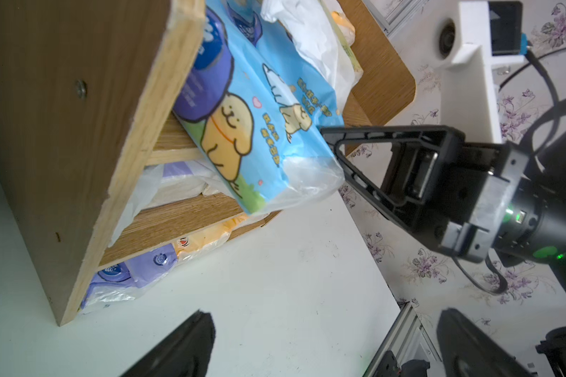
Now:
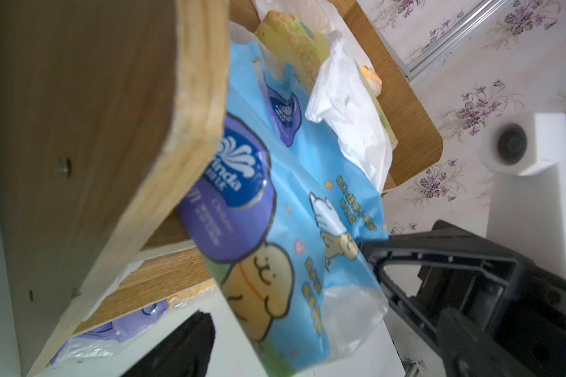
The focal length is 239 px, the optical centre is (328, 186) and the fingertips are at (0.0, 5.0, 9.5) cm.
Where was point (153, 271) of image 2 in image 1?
[160, 217]
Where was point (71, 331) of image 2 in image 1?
[98, 261]
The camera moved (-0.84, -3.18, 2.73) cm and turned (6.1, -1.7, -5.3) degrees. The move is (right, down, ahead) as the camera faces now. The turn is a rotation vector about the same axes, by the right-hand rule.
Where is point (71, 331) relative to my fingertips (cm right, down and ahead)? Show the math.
Match in image 1: (98, 261)
Lens distortion: small
Without the rotation = (98, 261) rotated by (-6.1, 1.7, 5.3) degrees = (97, 266)
Disparity in y = 266 − 331 = -65 px
Pixels from centre = 266 − 186 = 80 px
Depth = (focal length × move down − pixels from centre × move ahead) ÷ disparity = (239 × (-3.18) − 80 × 2.73) ÷ (-65) = (-760.02 − 218.4) ÷ (-65) = -978.42 ÷ (-65) = 15.1 cm
Right of the camera ≈ -16.3 cm
Down from the camera ≈ 8.7 cm
Offset = (right, down, depth) − fingertips = (-16.3, 8.7, 15.1) − (0.0, 5.0, 9.5) = (-16.3, 3.7, 5.6) cm
Would the fingertips close on that exact spot? no
